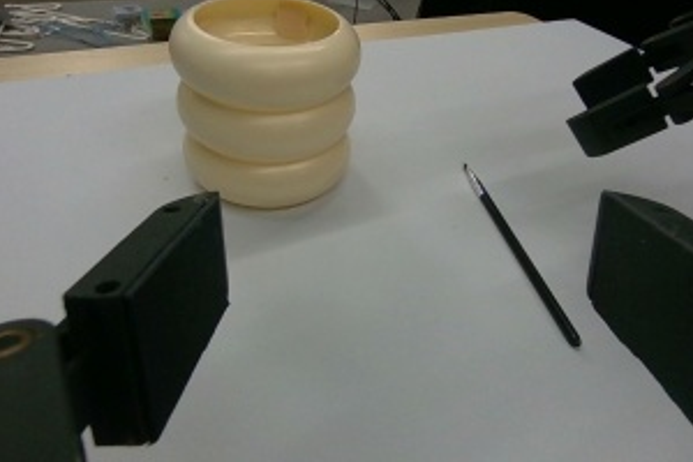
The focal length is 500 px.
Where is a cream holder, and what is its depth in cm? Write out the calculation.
Location: (303, 63)
Edges: (176, 100), (354, 100)
Size in pixels = 354 - 176 = 178 px
Real size ≈ 9.7 cm
Depth = focal length · real size / size in pixels = 500 · 9.7 / 178 = 27.2 cm
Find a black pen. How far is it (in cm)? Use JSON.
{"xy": [520, 255], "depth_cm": 28.9}
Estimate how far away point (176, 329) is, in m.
0.078
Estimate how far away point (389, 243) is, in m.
0.288
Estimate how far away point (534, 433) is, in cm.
20.8
